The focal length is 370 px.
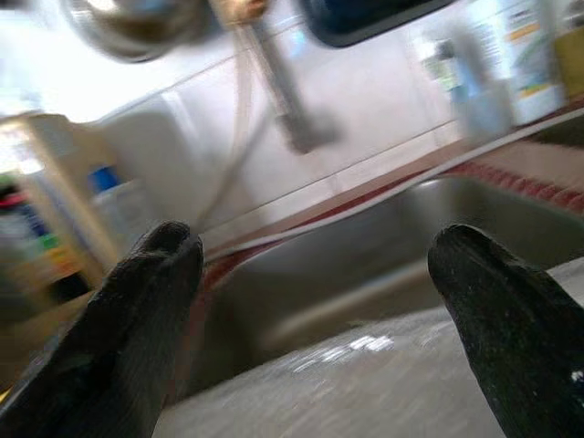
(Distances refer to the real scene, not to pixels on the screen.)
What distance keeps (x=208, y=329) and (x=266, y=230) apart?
0.212 meters

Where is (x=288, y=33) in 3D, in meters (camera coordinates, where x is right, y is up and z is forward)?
(-0.010, 0.278, 0.551)

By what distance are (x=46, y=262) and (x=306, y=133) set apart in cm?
40.4

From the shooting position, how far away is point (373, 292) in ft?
1.852

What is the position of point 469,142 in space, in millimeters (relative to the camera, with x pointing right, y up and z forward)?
(243, 105, 512)

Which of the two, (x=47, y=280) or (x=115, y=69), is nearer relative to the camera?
(x=47, y=280)

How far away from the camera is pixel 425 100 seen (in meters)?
0.587

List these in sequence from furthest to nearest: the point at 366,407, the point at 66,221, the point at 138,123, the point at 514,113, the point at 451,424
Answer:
1. the point at 138,123
2. the point at 514,113
3. the point at 66,221
4. the point at 366,407
5. the point at 451,424

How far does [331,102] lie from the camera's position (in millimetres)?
581

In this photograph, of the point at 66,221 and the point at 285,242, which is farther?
the point at 285,242

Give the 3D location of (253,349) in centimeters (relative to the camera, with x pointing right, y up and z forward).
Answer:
(-6.1, -18.7, 52.5)

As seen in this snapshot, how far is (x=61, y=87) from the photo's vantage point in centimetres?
56.6

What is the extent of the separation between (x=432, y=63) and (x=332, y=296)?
0.360 meters

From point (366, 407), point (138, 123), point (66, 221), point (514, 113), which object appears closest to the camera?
point (366, 407)

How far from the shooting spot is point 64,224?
443mm

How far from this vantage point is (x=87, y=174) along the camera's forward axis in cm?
47.2

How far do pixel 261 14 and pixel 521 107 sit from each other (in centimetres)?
38.2

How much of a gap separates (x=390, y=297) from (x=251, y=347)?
0.217 metres

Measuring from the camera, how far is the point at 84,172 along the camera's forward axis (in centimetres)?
47.0

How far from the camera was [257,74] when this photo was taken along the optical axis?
0.562 metres

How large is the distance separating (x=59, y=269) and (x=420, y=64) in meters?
0.588

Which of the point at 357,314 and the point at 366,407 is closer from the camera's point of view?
the point at 366,407

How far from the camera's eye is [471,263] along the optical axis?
0.082 meters
